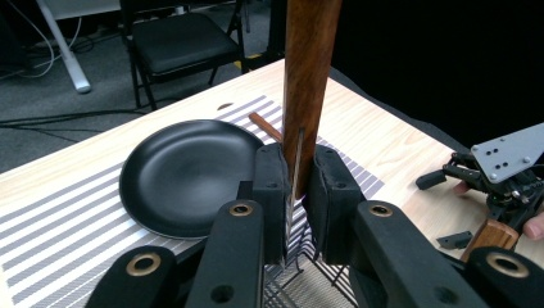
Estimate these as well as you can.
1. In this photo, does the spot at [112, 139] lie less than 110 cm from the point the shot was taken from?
Yep
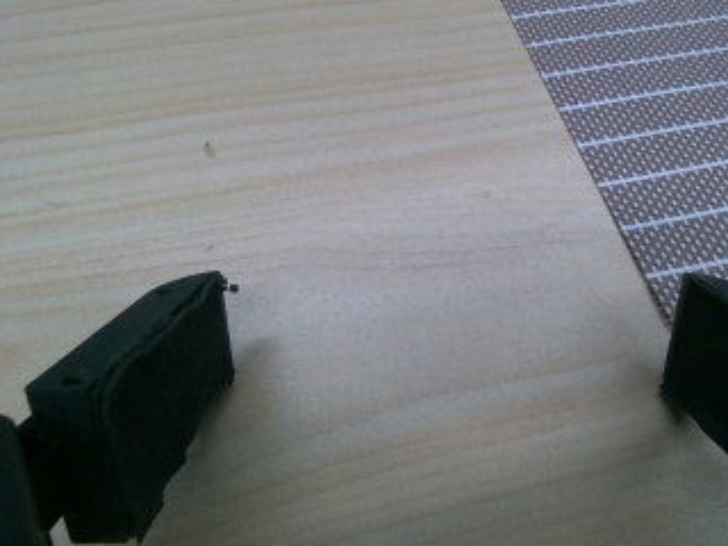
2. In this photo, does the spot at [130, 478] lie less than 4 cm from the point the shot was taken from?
Nope
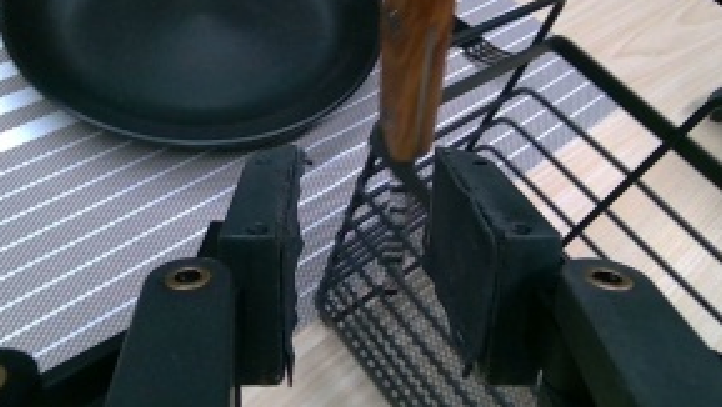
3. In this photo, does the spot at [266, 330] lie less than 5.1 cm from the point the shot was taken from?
Nope
